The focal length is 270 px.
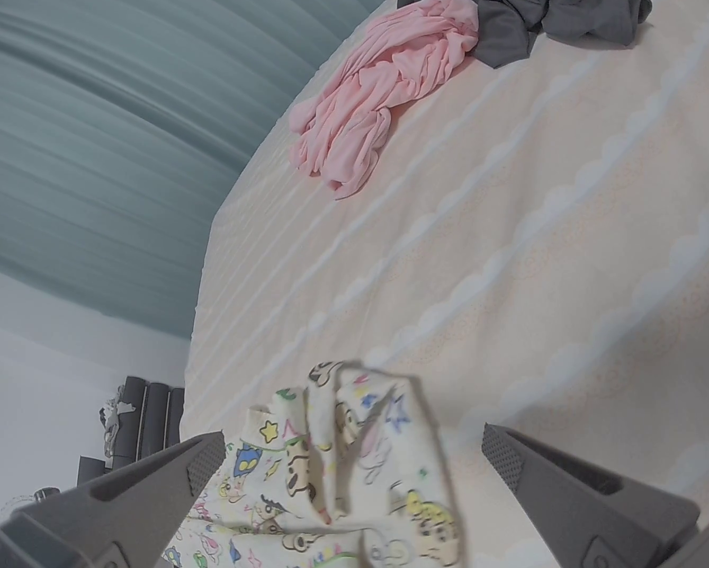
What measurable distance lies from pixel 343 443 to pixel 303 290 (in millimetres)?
190

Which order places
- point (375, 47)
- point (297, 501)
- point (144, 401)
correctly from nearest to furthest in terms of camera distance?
point (297, 501)
point (375, 47)
point (144, 401)

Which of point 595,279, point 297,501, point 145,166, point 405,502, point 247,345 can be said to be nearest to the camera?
point 595,279

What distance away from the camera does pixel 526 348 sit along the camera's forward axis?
13.4 centimetres

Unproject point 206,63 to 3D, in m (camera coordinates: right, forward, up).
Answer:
(-0.702, 1.009, 1.072)

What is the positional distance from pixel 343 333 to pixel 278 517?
0.181 m

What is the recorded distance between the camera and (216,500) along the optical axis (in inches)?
9.81

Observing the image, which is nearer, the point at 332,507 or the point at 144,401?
the point at 332,507

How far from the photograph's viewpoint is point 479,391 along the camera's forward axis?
0.143 meters

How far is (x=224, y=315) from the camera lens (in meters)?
0.538

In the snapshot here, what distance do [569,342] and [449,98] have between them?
0.283 meters

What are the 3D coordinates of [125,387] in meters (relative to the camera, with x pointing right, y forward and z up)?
(-1.612, 1.484, -0.710)

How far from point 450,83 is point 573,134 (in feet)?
0.613

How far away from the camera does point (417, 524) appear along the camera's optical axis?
129 mm

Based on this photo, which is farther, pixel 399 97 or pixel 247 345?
pixel 247 345

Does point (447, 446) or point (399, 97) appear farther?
point (399, 97)

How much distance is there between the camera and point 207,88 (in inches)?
43.06

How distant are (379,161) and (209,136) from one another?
4.578ft

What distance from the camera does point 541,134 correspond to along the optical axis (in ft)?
0.557

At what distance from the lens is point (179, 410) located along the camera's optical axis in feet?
5.422

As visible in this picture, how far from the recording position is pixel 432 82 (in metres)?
0.284

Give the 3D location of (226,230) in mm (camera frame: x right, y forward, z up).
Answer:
(-433, 870, 184)

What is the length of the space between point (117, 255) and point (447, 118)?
6.901 ft
